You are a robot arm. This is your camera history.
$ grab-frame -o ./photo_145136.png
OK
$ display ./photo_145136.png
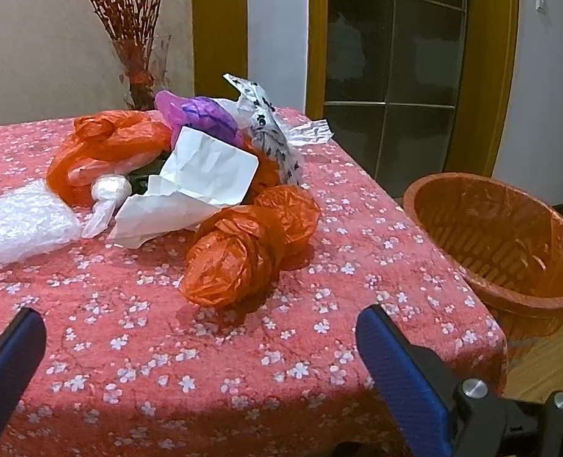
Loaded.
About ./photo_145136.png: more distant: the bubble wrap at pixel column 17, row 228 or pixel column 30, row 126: Pixel column 30, row 126.
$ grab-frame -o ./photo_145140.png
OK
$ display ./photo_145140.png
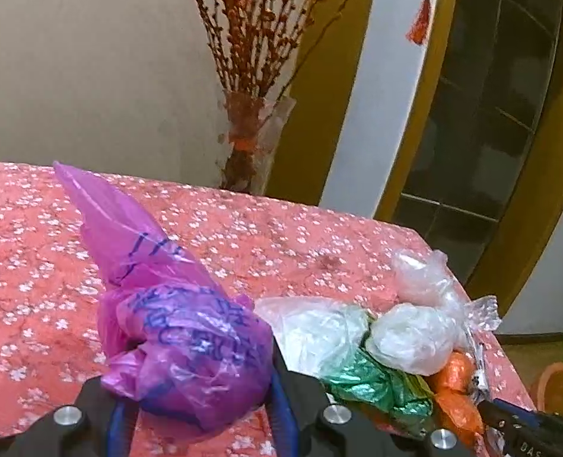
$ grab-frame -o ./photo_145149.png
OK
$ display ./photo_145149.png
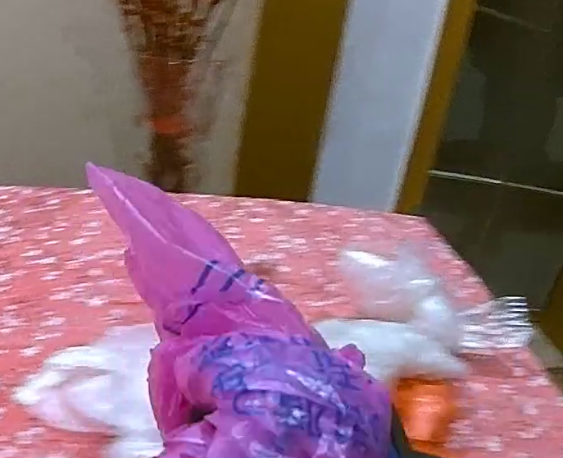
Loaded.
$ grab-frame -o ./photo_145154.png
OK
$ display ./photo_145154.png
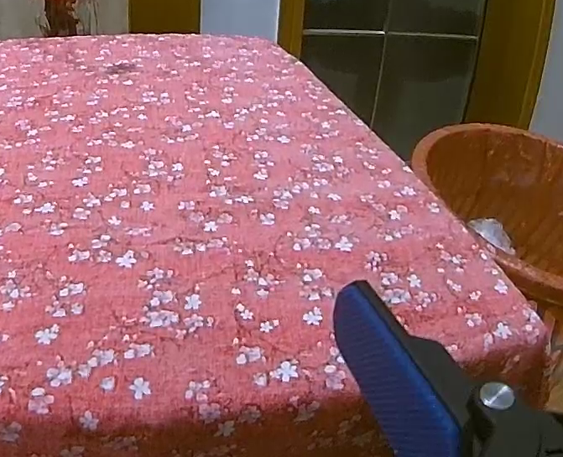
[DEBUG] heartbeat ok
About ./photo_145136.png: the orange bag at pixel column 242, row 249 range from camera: 24.7 cm.
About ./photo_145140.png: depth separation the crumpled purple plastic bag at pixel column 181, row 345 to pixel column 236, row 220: 36.2 cm.
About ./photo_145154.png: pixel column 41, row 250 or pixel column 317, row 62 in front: Pixel column 41, row 250.
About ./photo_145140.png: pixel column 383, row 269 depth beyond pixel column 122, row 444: 38.1 cm.
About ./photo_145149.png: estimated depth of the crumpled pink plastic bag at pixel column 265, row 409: 8.8 cm.
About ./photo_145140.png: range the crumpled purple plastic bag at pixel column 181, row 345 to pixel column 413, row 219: 159.1 cm.
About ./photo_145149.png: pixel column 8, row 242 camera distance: 39.4 cm.
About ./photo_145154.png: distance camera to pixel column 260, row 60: 60.8 cm.
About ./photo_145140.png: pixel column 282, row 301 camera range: 28.6 cm.
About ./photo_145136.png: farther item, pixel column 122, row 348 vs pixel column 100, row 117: Pixel column 100, row 117.
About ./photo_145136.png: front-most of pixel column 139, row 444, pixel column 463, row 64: Pixel column 139, row 444.
